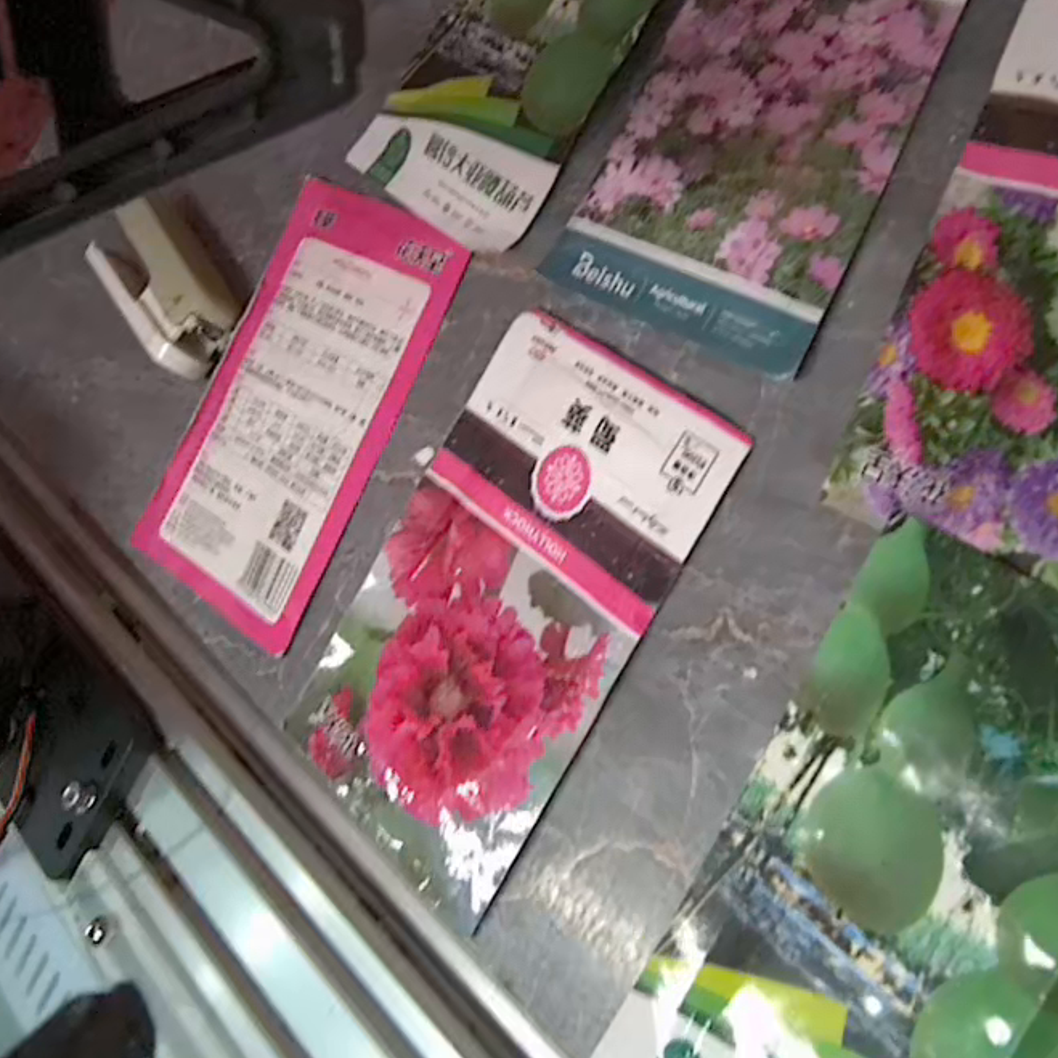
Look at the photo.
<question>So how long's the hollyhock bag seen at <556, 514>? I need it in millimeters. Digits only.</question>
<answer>176</answer>
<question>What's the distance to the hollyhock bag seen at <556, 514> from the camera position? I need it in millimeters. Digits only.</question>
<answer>372</answer>
